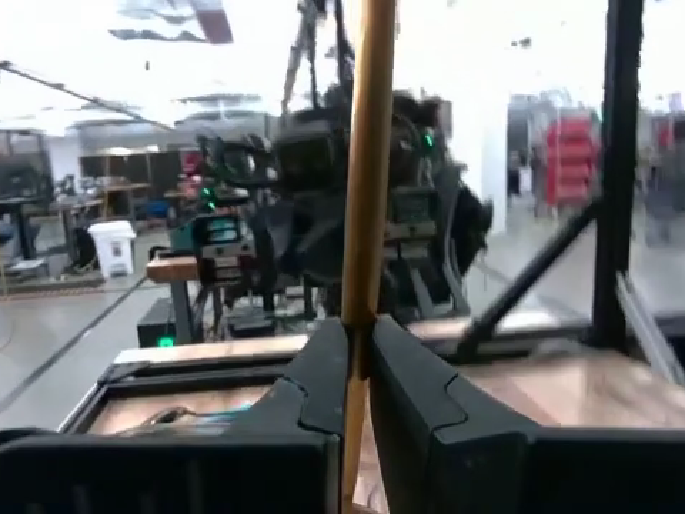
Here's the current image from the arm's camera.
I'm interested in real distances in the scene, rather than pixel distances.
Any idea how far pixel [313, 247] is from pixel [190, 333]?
1.62 metres
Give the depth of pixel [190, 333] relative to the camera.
1.76 metres
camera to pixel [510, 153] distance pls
5.34 metres
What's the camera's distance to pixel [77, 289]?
4.56 metres
